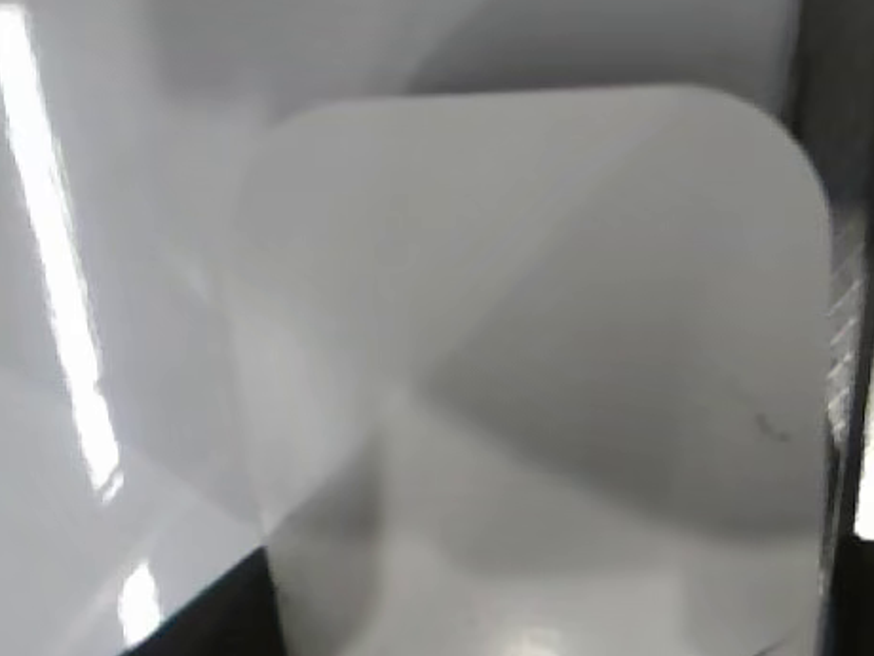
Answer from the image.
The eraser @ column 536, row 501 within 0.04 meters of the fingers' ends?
Yes.
